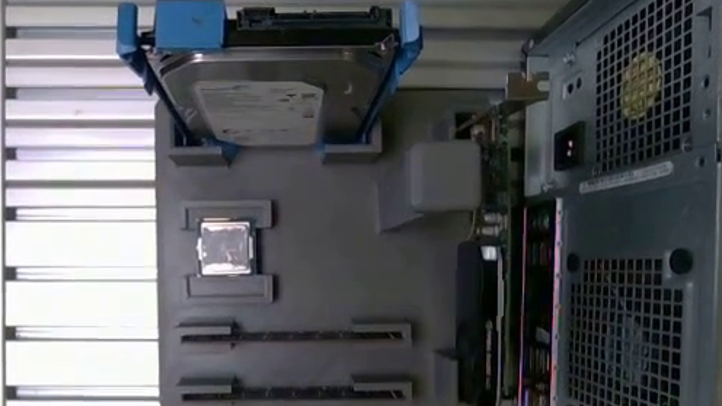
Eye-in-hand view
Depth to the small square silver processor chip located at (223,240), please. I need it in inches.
14 in.
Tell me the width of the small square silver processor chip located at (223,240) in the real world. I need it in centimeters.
4 cm.
